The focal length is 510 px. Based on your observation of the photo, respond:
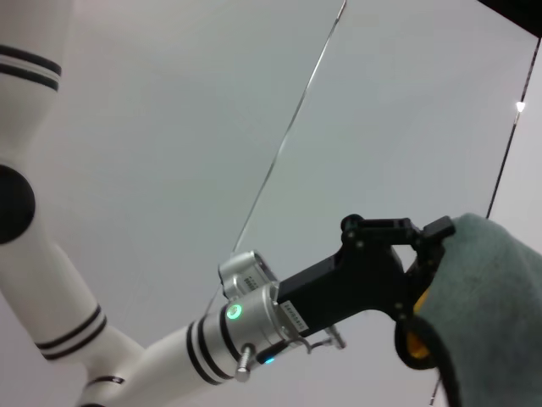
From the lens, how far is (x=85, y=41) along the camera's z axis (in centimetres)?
79.0

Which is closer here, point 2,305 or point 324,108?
point 2,305

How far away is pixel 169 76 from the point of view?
0.817 metres

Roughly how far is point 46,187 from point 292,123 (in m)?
0.394

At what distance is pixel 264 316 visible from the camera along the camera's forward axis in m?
0.445

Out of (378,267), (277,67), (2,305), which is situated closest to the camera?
(378,267)

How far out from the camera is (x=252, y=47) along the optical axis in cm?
86.6

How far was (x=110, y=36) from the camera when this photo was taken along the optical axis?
0.802m

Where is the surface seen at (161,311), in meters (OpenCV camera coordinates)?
(-0.167, 0.155, 0.747)

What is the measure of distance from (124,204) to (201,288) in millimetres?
168

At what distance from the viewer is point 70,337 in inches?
17.54

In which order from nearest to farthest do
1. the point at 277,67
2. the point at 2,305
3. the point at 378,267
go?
the point at 378,267 < the point at 2,305 < the point at 277,67

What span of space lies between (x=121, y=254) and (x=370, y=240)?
0.452 m

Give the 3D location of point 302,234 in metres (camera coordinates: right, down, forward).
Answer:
(0.042, 0.048, 0.832)

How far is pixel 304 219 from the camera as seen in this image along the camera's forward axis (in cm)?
83.8

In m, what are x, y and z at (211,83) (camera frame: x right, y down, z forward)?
(-0.106, -0.197, 0.834)

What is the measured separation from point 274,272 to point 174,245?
16.2cm

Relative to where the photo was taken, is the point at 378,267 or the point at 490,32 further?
the point at 490,32

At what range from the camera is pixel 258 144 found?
2.751 ft

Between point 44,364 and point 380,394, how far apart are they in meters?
0.500

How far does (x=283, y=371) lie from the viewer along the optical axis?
2.565 feet

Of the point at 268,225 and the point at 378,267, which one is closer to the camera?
the point at 378,267

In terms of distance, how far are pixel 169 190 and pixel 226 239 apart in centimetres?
11.5
